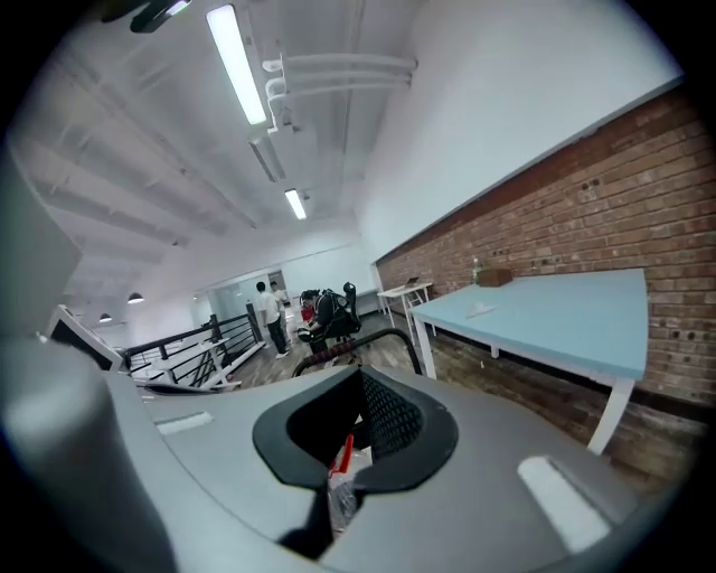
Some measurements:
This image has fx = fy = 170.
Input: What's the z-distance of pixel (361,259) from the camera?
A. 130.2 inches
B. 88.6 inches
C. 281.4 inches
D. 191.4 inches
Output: D
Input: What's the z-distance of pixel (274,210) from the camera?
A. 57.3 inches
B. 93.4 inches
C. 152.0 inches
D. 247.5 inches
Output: C
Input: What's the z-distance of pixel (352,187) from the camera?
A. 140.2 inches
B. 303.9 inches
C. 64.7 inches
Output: A
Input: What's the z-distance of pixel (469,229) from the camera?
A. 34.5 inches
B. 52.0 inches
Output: B
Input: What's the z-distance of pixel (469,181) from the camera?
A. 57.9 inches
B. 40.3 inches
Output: B
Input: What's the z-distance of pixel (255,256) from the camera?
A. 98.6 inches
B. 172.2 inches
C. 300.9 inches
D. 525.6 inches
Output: B
